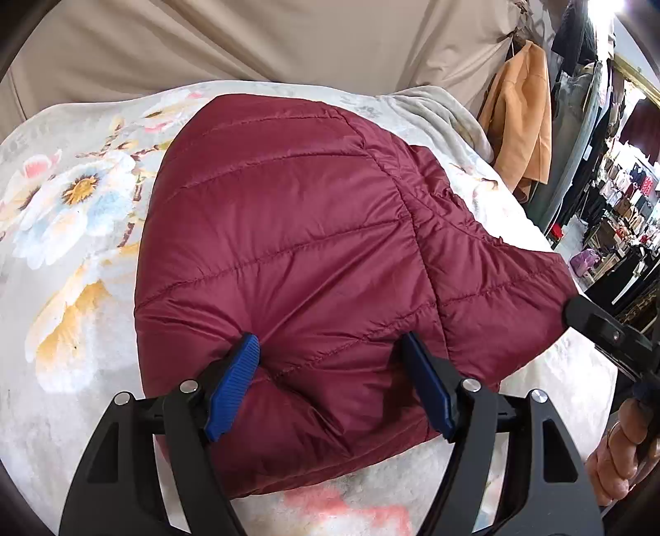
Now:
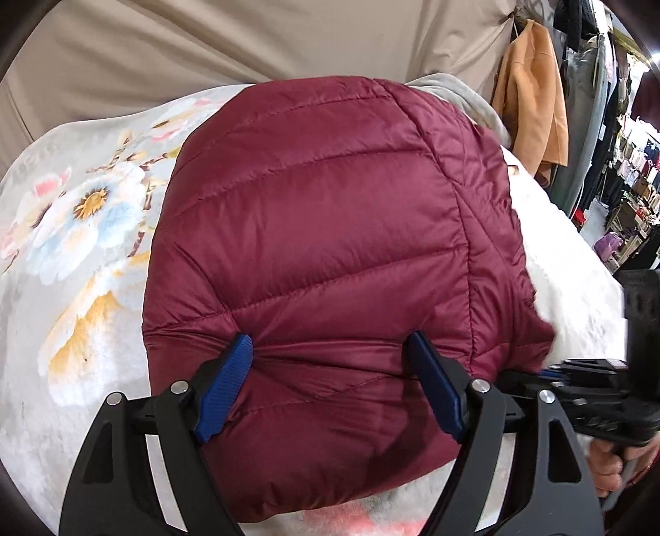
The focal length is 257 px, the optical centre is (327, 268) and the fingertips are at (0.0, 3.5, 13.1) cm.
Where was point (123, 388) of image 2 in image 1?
[112, 377]
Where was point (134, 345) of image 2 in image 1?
[123, 335]
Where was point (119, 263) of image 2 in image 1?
[108, 252]
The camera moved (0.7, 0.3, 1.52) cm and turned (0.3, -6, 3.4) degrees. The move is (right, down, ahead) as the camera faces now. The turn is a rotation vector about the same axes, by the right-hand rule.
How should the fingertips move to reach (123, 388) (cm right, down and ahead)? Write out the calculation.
Match in image 1: (112, 377)
Lens distortion: large, but it mostly cancels out here
Without the rotation = (112, 377) rotated by (-0.3, 6, -3.4) degrees = (160, 381)
Disparity in x = 160 − 123 = 37 px
Pixels from centre = 160 − 327 = -167 px
Depth = (focal length × move right − pixels from centre × move ahead) / disparity = (257 × 0.7 − (-167) × 1.52) / 37 = (179.9 − (-253.84)) / 37 = 433.74 / 37 = 11.7 cm
Right of the camera ≈ -13.8 cm
Down from the camera ≈ 8.1 cm
From the fingertips = (right, down, depth) − fingertips = (-13.8, 8.1, 11.7) − (0.0, 3.5, 13.1) = (-13.8, 4.6, -1.4) cm
Is that point where the fingertips would close? no
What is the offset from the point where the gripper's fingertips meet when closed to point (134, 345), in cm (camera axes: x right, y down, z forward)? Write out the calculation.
Match in image 1: (123, 335)
Lens distortion: large, but it mostly cancels out here
Without the rotation = (123, 335) rotated by (-0.3, 6, -3.4) degrees = (167, 342)
Disparity in x = 167 − 134 = 33 px
Pixels from centre = 167 − 327 = -160 px
Depth = (focal length × move right − pixels from centre × move ahead) / disparity = (257 × 0.7 − (-160) × 1.52) / 33 = (179.9 − (-243.2)) / 33 = 423.1 / 33 = 12.8 cm
Right of the camera ≈ -12.8 cm
Down from the camera ≈ 5.1 cm
From the fingertips = (right, down, depth) − fingertips = (-12.8, 5.1, 12.8) − (0.0, 3.5, 13.1) = (-12.8, 1.6, -0.3) cm
Is that point where the fingertips would close? no
